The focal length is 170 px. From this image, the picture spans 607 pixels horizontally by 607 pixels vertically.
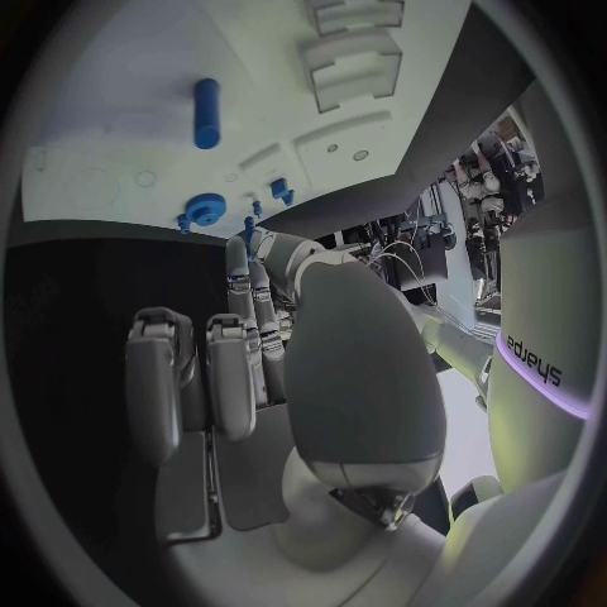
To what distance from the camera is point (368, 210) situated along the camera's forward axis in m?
0.497

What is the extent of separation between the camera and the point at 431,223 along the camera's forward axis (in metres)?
1.141

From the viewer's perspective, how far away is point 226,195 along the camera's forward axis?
0.219 meters

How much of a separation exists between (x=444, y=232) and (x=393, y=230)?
3.335 feet

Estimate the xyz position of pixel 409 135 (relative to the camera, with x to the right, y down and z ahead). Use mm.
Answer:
(152, -184, 163)

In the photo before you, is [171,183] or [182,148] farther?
[171,183]

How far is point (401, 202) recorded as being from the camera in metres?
0.473

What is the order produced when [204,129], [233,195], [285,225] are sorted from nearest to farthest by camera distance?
[204,129] → [233,195] → [285,225]

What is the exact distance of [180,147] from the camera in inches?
4.29

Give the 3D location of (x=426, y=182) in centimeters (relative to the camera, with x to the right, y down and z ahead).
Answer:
(33.2, -24.9, 32.8)

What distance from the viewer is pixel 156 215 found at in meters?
0.180

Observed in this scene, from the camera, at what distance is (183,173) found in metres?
0.142

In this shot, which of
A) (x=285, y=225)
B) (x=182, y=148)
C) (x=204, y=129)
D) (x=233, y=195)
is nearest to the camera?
(x=204, y=129)

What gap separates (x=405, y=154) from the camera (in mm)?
215

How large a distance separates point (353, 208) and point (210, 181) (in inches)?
15.52

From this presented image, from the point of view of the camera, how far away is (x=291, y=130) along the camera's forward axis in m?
0.142

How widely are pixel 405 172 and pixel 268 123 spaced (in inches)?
11.92

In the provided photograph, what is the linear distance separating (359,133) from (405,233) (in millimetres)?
1497

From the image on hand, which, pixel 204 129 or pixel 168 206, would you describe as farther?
pixel 168 206

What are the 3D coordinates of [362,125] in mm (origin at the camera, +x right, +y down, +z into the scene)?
(69, -153, 140)

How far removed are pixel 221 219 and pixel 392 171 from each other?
1.087ft

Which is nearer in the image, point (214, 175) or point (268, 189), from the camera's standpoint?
point (214, 175)

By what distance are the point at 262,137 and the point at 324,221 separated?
399 mm
